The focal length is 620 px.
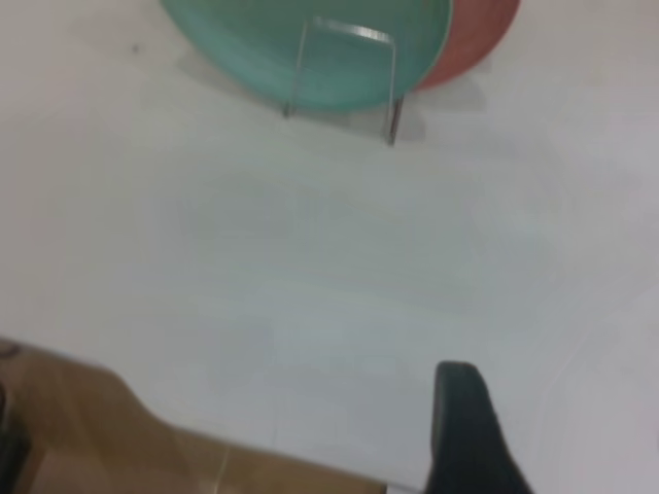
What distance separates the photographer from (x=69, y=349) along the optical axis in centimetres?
40.7

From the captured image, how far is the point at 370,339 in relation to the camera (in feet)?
1.385

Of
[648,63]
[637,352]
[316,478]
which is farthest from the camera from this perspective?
[648,63]

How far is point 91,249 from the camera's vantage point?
434 mm

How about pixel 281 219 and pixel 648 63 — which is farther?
pixel 648 63

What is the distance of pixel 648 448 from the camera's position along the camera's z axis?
1.330 feet

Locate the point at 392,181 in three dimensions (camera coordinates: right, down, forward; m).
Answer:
(0.052, -0.053, 0.469)

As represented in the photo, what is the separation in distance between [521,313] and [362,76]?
0.206 metres

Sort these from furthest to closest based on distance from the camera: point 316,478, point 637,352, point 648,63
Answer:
point 648,63, point 637,352, point 316,478

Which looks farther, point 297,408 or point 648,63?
point 648,63

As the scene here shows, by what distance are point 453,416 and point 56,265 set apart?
1.263 feet

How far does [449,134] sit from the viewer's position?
488 millimetres

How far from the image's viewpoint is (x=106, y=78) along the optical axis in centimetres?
48.7

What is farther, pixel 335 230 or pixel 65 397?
pixel 335 230

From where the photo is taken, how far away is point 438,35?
1.361 ft

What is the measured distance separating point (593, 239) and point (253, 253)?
247 mm

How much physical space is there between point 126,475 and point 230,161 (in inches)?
8.92

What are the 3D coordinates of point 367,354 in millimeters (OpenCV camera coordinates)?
(29, 68, 418)

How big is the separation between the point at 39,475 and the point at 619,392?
1.222 ft

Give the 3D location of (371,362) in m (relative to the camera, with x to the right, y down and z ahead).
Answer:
(0.031, 0.074, 0.416)

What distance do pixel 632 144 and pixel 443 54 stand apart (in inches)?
6.62

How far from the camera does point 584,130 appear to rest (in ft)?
1.630

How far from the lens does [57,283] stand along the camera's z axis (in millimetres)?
423
